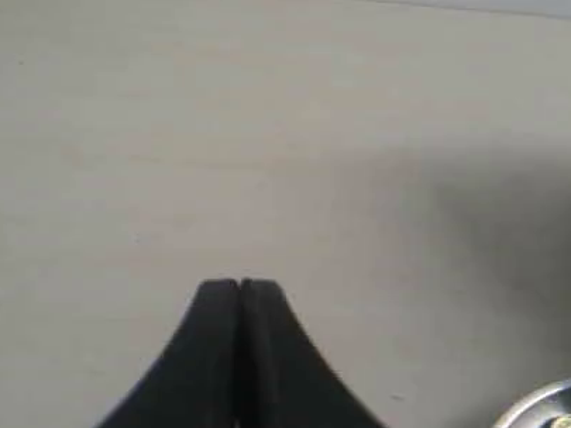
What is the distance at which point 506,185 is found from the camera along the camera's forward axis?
467mm

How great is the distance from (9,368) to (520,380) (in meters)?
0.23

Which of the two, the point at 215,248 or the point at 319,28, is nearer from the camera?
the point at 215,248

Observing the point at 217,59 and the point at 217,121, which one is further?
the point at 217,59

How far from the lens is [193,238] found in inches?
15.04

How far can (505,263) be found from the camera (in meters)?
0.41

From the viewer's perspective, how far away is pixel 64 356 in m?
0.31

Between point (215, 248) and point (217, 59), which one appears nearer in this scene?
point (215, 248)

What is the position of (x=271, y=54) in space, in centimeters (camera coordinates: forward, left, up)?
(55.8, 1.1, 13.1)

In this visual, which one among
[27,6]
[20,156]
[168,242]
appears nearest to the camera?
[168,242]

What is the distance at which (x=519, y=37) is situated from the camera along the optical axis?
65.5 cm

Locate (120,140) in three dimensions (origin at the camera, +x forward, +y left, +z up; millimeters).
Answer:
(439, 106, 47)

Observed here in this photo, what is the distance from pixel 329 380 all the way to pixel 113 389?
0.24 metres

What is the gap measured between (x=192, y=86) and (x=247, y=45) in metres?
0.08

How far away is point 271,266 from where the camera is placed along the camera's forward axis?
37.5cm

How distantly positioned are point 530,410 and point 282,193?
17.8cm

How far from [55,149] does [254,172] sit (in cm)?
12.4

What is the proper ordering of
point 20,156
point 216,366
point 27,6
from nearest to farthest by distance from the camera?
point 216,366
point 20,156
point 27,6

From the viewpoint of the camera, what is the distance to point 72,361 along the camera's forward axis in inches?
12.28

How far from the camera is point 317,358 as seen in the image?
9.3 centimetres

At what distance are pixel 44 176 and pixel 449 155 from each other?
268 mm

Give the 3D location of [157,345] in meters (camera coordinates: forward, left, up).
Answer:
(0.325, 0.059, -0.061)

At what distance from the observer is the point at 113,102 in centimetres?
47.0
